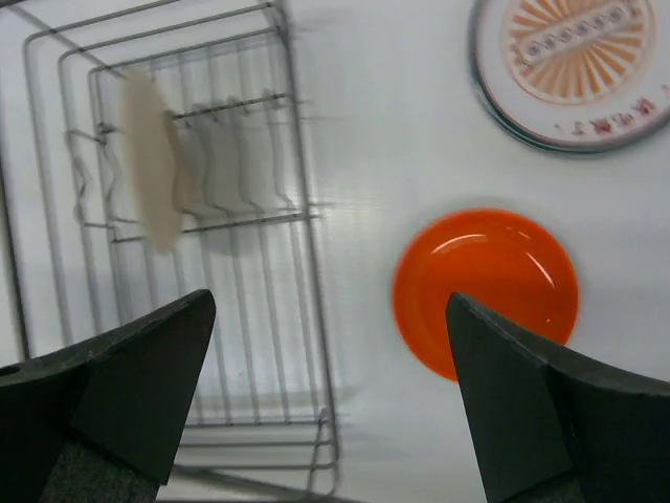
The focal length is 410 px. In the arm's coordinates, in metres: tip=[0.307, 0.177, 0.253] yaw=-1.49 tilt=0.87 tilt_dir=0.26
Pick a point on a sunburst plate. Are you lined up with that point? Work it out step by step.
Sunburst plate: pixel (571, 68)
Spot straight below the gripper: (391, 264)
Offset right in the picture ≈ 0.144 m
Offset up in the picture ≈ 0.161 m
Picture right, in the arm's axes = (cos(yaw), sin(yaw)) = (cos(-1.49), sin(-1.49)) = (0.081, -0.997)
Picture up, in the arm's axes = (-sin(yaw), cos(yaw)) = (0.997, 0.081)
Move = offset right * picture right + offset up * picture up = 0.144 * (0.081, -0.997) + 0.161 * (0.997, 0.081) = (0.172, -0.131) m
Target = tip + move = (0.307, 0.177) + (0.172, -0.131) = (0.479, 0.046) m
Length of the move = sqrt(0.172^2 + (-0.131)^2) = 0.216 m
Lined up (within 0.02 m)? 0.216 >= 0.02, so no
